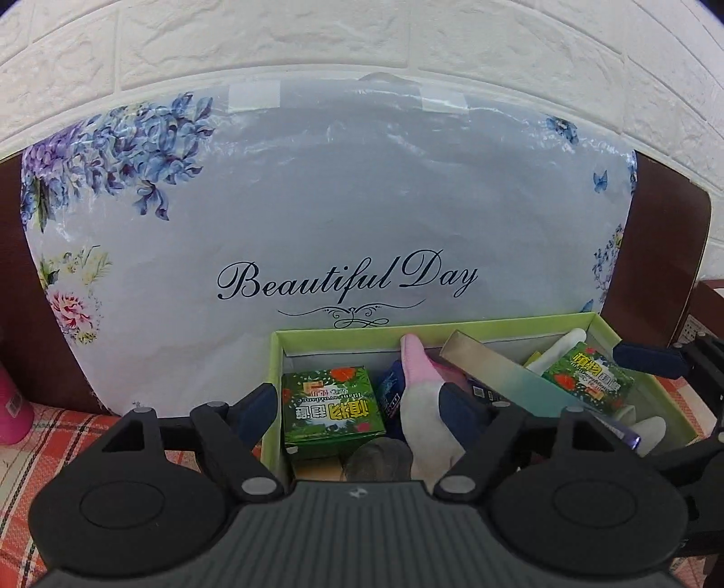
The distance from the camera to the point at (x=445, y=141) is 6.9 in.
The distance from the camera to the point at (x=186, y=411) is 10.2 in.
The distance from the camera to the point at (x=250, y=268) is 7.8 in.
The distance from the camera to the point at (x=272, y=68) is 6.2 in.
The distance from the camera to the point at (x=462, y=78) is 6.9 in.
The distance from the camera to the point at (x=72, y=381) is 8.9 in.
